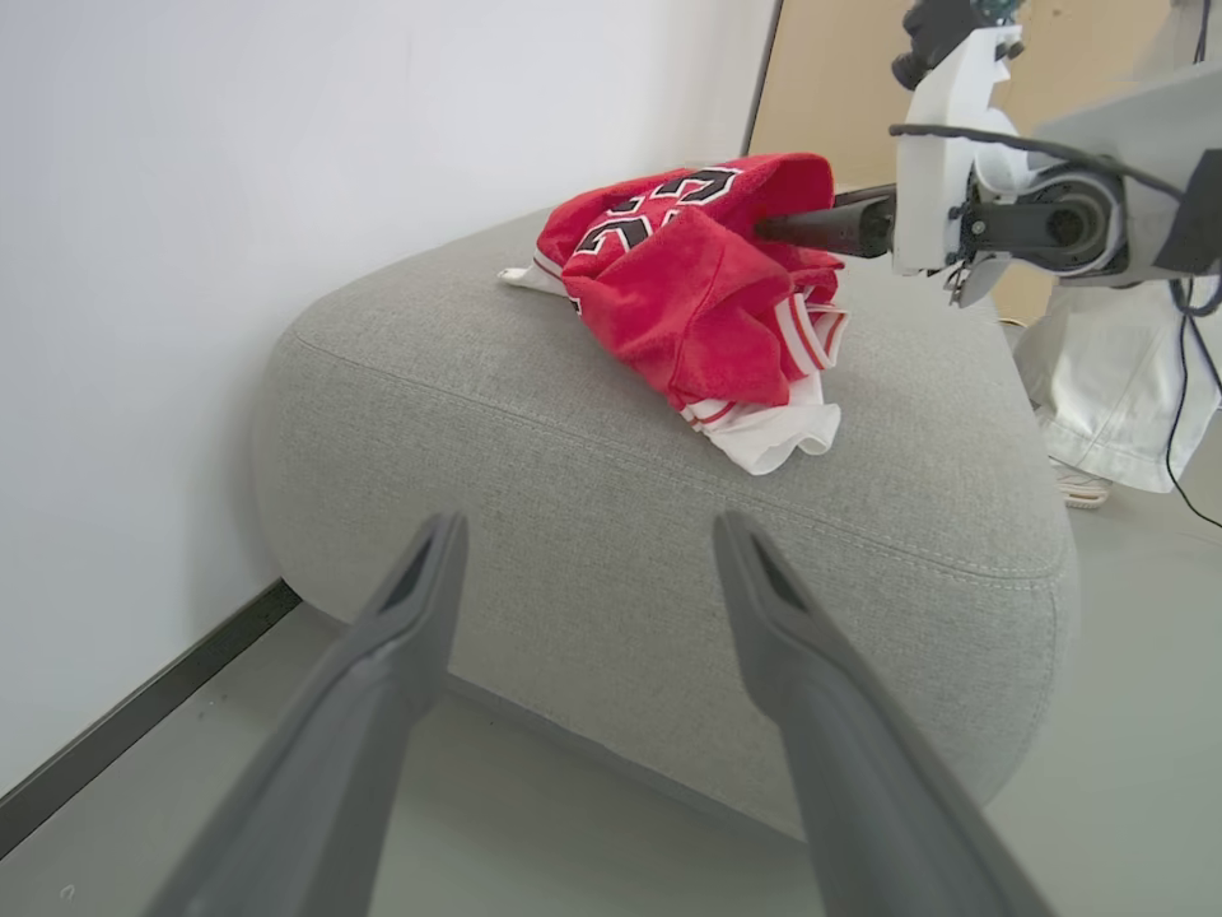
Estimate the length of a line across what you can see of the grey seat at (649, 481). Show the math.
Actual size ≈ 50.3 cm
Edge pixels: (278, 348), (1073, 633)
Apparent size = √((1073 - 278)² + (633 - 348)²) = 845 px
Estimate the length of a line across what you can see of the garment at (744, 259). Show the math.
Actual size ≈ 14.4 cm
Edge pixels: (648, 382), (822, 160)
Apparent size = √((822 - 648)² + (382 - 160)²) = 282 px
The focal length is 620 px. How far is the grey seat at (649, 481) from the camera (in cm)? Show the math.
Distance from the camera = focal length × actual size / apparent size = 620 × 50.3 / 845 = 36.9 cm
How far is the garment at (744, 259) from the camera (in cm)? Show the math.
Distance from the camera = focal length × actual size / apparent size = 620 × 14.4 / 282 = 31.7 cm
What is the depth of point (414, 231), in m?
0.59
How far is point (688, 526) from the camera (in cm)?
33.1
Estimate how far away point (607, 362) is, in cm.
37.4
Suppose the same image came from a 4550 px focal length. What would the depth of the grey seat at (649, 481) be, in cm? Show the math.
Distance from the camera = focal length × actual size / apparent size = 4550 × 50.3 / 845 = 270.8 cm
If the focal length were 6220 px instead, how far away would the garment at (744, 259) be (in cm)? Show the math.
Distance from the camera = focal length × actual size / apparent size = 6220 × 14.4 / 282 = 317.6 cm
